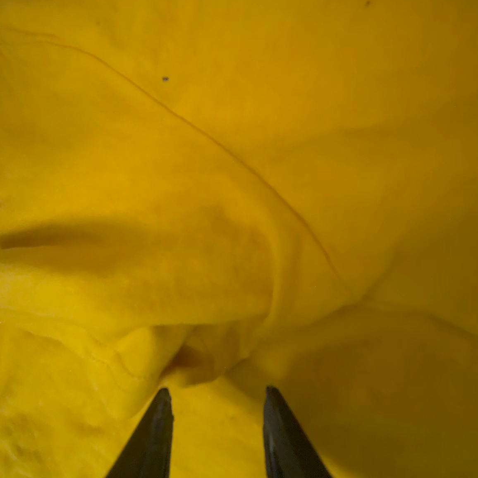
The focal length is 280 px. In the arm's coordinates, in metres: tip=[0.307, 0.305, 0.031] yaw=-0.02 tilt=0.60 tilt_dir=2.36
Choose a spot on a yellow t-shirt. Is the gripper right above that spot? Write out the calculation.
Yellow t-shirt: at (297, 185)
Spot straight below the gripper: (230, 382)
Offset right in the picture: about 0.026 m
Offset up in the picture: about 0.068 m
Picture right, in the arm's axes = (cos(yaw), sin(yaw)) = (cos(-0.02), sin(-0.02)) = (1.000, -0.020)
Picture up, in the arm's axes = (-sin(yaw), cos(yaw)) = (0.020, 1.000)
Move = offset right * picture right + offset up * picture up = 0.026 * (1.000, -0.020) + 0.068 * (0.020, 1.000) = (0.027, 0.067) m
Goal = tip + move = (0.307, 0.305) + (0.027, 0.067) = (0.334, 0.372) m
Length of the move = sqrt(0.027^2 + 0.067^2) = 0.072 m
Lined up (within 0.02 m)? 0.072 >= 0.02, so no
